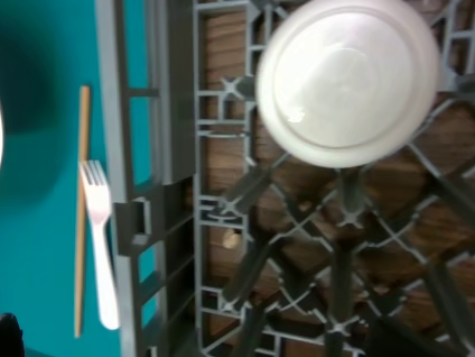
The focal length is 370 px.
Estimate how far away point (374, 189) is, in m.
0.23
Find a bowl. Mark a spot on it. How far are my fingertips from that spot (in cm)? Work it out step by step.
Where the fingertips would meet: at (193, 334), depth ≈ 9.5 cm
Bowl: at (348, 78), depth ≈ 11.5 cm
Forward = object depth - fingertip depth = 11.5 - 9.5 = 2.0 cm
Right of the fingertips ≈ 5.0 cm
Down from the fingertips ≈ -7.4 cm
Total distance = √(forward² + right² + down²) = √(2.0² + 5.0² + (-7.4)²) = 9.2 cm
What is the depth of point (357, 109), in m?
0.12
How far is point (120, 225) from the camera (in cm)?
19.0
